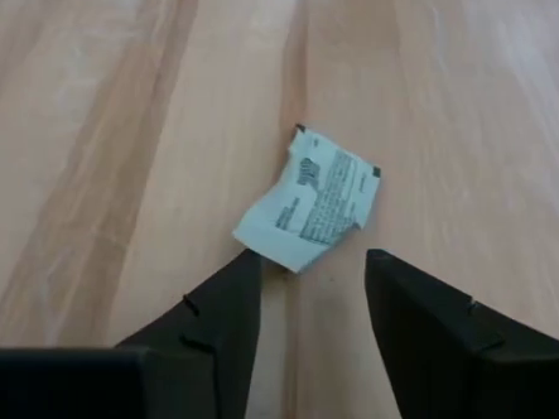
(1) Depth estimate for the pale green packet seen at [316, 203], please.
Solution: The depth is 123 mm.
(2) width of the pale green packet seen at [316, 203]?
Solution: 26 mm wide.
